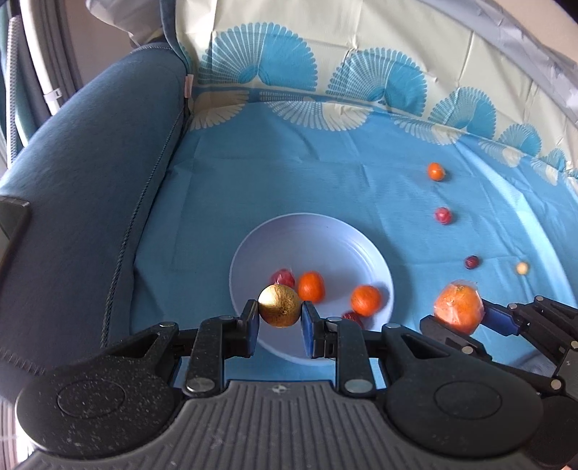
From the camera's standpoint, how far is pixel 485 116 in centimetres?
56.4

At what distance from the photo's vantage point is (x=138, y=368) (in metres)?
0.06

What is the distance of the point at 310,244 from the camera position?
356 millimetres

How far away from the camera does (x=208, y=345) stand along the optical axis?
80 millimetres

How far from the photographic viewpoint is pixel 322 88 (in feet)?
1.77

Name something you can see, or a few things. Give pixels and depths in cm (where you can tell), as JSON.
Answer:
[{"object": "blue patterned cloth", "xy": [289, 174], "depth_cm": 44.4}, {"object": "small golden-brown round fruit", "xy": [279, 306], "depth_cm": 14.0}, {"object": "pale round fruit", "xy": [522, 268]}, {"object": "dark blue armrest", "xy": [80, 174], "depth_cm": 22.5}, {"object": "pale blue plate", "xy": [325, 231], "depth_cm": 36.1}]

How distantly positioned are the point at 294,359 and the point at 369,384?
0.21 meters

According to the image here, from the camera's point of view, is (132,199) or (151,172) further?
(151,172)

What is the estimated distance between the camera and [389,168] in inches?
19.01

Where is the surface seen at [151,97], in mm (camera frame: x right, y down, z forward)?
(-218, -241, 367)

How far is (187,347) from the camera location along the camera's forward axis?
0.302 feet

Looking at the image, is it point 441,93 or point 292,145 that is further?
point 441,93

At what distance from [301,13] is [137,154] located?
1.468 ft

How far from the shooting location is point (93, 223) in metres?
0.23

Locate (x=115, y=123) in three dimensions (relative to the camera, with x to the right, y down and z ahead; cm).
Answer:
(-22.5, -15.8, 28.7)

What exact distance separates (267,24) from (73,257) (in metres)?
0.56

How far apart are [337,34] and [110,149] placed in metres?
0.51

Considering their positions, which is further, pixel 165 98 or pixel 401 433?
pixel 165 98
